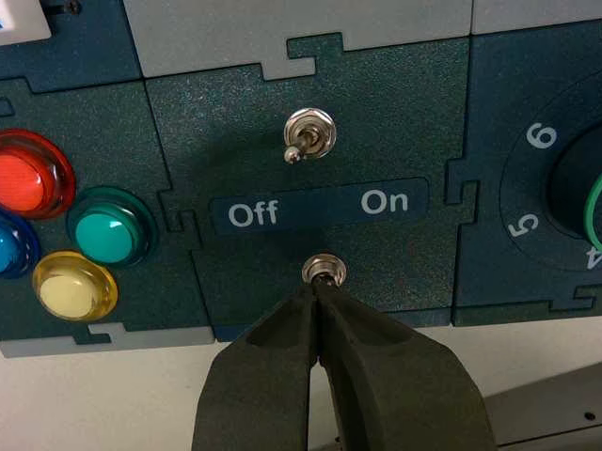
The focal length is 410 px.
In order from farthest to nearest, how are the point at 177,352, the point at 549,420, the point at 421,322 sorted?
the point at 549,420 → the point at 177,352 → the point at 421,322

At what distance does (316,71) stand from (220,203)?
0.180ft

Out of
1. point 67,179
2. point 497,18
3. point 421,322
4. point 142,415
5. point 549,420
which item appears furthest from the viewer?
point 549,420

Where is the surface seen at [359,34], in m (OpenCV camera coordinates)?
(0.017, -0.056, 0.119)

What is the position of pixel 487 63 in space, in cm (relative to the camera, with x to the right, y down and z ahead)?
(5.6, -4.8, 12.2)

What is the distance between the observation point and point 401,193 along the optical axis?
141 millimetres

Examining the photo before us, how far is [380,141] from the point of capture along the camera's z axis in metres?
0.133

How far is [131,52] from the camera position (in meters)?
0.121

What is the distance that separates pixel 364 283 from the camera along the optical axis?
158 mm

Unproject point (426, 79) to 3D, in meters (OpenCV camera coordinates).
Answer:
(0.038, -0.045, 0.125)

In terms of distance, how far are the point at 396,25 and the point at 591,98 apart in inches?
2.54

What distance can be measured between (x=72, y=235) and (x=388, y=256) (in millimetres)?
115

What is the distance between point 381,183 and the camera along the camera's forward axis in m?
0.140

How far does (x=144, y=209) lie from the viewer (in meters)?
0.144

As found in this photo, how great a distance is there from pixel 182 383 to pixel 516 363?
0.249 metres

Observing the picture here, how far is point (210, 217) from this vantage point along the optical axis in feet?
0.479

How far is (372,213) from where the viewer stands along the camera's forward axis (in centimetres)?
14.5

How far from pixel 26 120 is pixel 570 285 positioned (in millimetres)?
203

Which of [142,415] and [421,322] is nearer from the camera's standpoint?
[421,322]

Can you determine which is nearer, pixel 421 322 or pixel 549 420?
pixel 421 322

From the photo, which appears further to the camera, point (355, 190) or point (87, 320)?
point (87, 320)

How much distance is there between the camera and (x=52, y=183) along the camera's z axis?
0.134 meters
